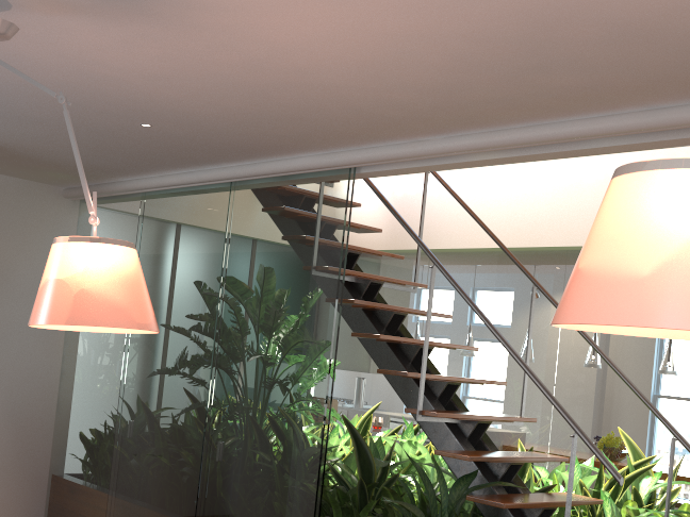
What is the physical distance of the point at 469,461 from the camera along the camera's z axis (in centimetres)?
408

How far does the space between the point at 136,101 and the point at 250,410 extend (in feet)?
5.67

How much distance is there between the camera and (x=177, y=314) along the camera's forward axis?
537 cm

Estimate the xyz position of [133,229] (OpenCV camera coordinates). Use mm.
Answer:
(-1336, -187, 5907)

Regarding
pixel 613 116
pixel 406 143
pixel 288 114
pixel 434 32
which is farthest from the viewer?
pixel 406 143

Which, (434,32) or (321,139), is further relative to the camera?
(321,139)

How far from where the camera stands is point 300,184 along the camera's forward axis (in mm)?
4753

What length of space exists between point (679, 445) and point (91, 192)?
398 centimetres

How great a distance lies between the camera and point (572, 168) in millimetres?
6412

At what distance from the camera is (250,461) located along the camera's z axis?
4.72 m

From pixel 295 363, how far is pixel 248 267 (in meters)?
0.65

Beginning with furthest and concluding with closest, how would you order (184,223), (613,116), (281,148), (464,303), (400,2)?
1. (464,303)
2. (184,223)
3. (281,148)
4. (613,116)
5. (400,2)

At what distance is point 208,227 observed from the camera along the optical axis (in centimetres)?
527

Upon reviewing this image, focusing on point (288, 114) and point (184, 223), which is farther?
point (184, 223)

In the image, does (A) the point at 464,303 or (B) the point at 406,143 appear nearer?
(B) the point at 406,143

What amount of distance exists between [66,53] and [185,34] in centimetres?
57

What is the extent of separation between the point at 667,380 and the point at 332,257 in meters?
2.54

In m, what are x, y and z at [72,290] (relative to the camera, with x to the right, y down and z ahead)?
(-0.70, 0.08, 2.38)

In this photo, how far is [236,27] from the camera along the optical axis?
2884 millimetres

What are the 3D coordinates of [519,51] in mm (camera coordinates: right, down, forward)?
(514, -613, 2902)

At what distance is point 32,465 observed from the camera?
6.19 metres

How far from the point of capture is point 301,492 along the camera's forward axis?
4.43m

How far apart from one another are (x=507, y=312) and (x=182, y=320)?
2.53m
